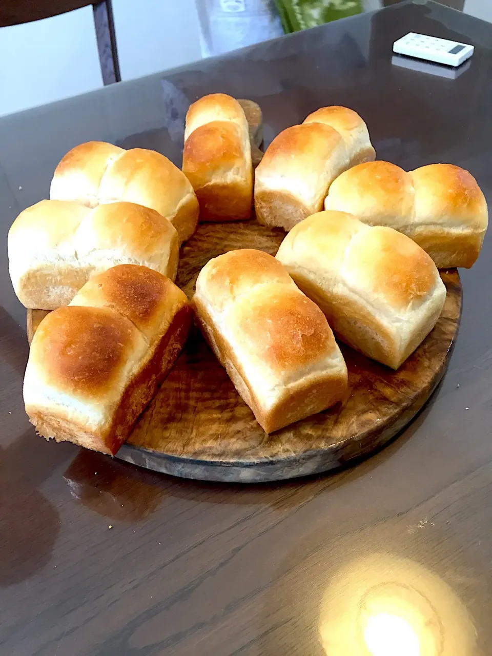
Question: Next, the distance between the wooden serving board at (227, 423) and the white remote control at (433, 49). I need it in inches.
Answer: 28

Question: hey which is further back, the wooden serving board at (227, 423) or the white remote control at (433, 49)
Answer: white remote control

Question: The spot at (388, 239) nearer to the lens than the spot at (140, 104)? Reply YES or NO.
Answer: YES.

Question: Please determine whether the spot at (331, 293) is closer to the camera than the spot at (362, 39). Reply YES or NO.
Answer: YES.

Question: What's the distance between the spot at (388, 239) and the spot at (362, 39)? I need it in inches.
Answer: 26

